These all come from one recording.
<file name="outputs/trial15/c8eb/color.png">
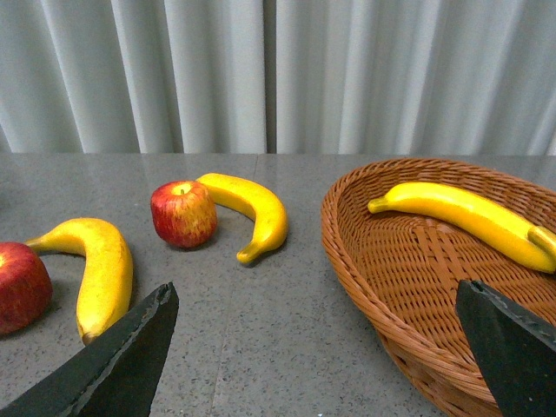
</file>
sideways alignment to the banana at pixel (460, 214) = right by 0.19 m
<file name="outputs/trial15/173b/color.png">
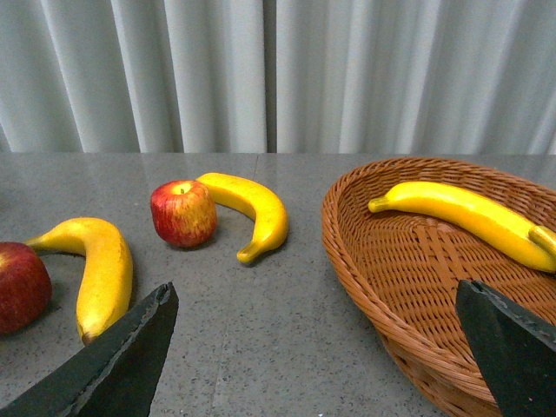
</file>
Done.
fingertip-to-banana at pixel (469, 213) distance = 0.34 m
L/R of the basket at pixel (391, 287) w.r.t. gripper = right
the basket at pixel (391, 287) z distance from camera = 0.31 m
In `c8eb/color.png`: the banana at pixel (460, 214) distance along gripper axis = 0.25 m
